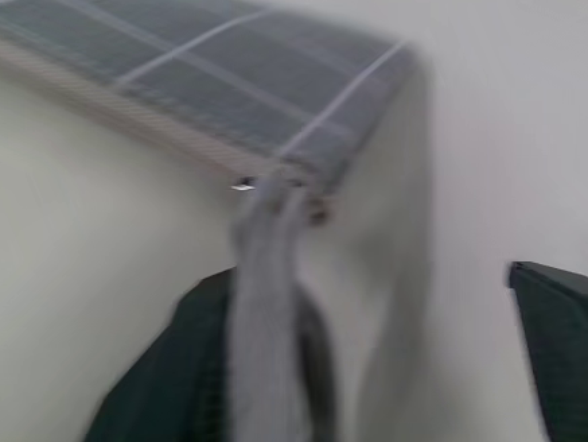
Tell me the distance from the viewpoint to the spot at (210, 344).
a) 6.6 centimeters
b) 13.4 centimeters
a) 6.6 centimeters
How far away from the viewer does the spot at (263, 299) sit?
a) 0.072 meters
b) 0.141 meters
a) 0.072 meters
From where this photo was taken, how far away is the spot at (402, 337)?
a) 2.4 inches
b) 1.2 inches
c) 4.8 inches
c) 4.8 inches
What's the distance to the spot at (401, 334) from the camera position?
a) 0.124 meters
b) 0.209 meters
a) 0.124 meters
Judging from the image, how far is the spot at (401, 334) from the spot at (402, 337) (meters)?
0.001 meters
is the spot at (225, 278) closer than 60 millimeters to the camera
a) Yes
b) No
b) No
